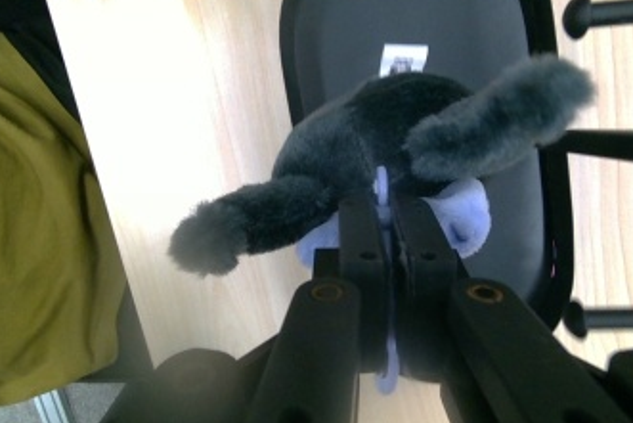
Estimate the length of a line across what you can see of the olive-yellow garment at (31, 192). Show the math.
Actual size ≈ 31.9 cm
Opposite edges: (31, 67), (31, 395)
Apparent size = 395 - 67 = 328 px
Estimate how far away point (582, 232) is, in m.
0.274
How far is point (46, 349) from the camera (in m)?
0.394
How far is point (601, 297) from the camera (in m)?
0.281
